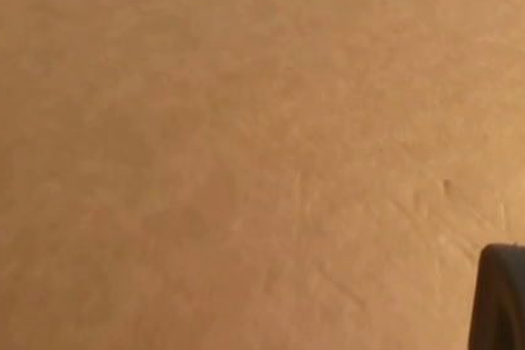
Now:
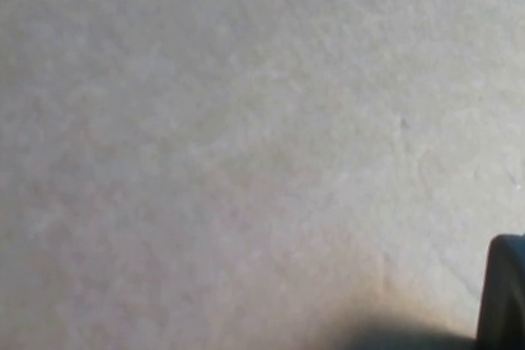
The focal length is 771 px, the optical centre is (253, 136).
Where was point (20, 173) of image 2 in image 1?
[7, 234]
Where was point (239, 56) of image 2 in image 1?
[165, 148]
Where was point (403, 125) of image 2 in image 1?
[299, 178]
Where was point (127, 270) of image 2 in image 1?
[71, 284]
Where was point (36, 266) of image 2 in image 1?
[13, 284]
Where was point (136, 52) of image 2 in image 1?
[89, 156]
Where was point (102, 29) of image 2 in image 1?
[66, 145]
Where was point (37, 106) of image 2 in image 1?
[20, 195]
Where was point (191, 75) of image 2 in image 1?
[127, 165]
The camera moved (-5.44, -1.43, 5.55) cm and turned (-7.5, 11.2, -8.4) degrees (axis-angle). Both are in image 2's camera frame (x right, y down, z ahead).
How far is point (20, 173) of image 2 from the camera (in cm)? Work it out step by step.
Same point in image 1: (7, 234)
Lens distortion: small
Without the rotation = (7, 234) rotated by (7.5, -11.2, 8.4) degrees = (-176, 85)
Disparity in x = -176 − 20 = -196 px
Pixels from centre = -176 − 253 = -429 px
Depth = (focal length × move right − pixels from centre × move ahead) / disparity = (771 × (-5.44) − (-429) × 5.55) / (-196) = (-4194.24 − (-2380.95)) / (-196) = -1813.29 / (-196) = 9.3 cm
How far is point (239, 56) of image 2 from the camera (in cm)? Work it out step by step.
Same point in image 1: (165, 148)
Lens distortion: small
Without the rotation = (165, 148) rotated by (7.5, -11.2, 8.4) degrees = (13, 20)
Disparity in x = 13 − 239 = -226 px
Pixels from centre = 13 − 253 = -240 px
Depth = (focal length × move right − pixels from centre × move ahead) / disparity = (771 × (-5.44) − (-240) × 5.55) / (-226) = (-4194.24 − (-1332)) / (-226) = -2862.24 / (-226) = 12.7 cm
